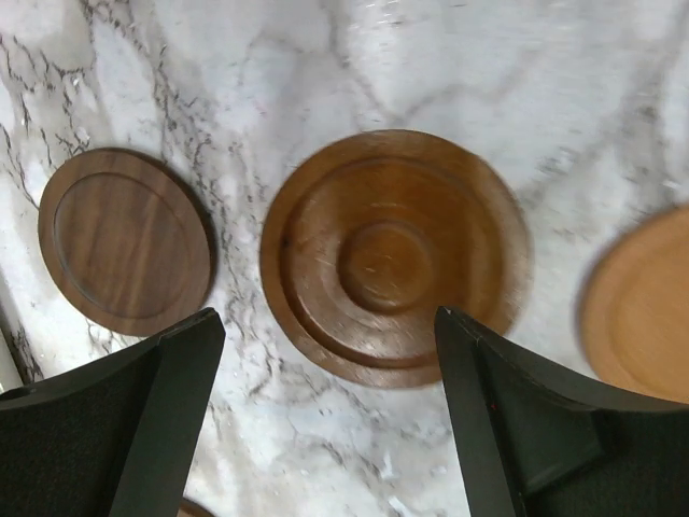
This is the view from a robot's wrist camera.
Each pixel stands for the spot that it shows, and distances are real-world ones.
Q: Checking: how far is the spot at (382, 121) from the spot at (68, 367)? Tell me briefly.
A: They're about 21.1 centimetres apart.
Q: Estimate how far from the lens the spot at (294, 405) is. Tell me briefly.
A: Looks like 21.0 centimetres.
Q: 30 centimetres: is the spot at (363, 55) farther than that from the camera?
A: No
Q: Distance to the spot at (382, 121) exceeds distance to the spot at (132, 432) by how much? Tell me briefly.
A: About 7.8 centimetres further away.
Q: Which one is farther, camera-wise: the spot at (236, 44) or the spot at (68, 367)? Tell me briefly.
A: It's the spot at (68, 367).
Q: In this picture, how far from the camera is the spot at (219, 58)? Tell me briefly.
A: 16.9 centimetres, roughly.
